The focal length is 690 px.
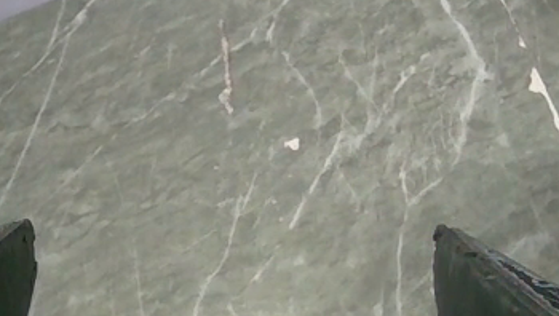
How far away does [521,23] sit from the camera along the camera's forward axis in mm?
508

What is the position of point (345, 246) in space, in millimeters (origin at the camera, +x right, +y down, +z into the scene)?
(44, 60, 468)

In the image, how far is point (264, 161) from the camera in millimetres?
524

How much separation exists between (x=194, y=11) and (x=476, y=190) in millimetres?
312

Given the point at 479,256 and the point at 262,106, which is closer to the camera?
the point at 479,256

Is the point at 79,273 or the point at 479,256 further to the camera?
the point at 79,273

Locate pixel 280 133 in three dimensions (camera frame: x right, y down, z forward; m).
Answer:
(0.000, -0.019, 0.532)

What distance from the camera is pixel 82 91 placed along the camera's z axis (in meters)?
0.629

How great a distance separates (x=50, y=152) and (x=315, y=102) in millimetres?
244

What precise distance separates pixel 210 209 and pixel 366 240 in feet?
0.408

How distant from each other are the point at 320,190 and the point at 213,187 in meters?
0.087

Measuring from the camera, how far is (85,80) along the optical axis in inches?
24.99

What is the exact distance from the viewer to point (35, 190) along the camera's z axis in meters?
0.588

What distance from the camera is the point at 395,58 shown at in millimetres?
529

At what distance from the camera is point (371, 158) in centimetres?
49.4

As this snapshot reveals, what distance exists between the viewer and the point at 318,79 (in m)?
0.545

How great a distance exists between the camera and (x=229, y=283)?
0.483m

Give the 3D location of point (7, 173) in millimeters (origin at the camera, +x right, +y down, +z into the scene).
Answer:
(-244, 14, 610)

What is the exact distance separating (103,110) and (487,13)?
0.332m

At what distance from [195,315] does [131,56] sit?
26.4cm
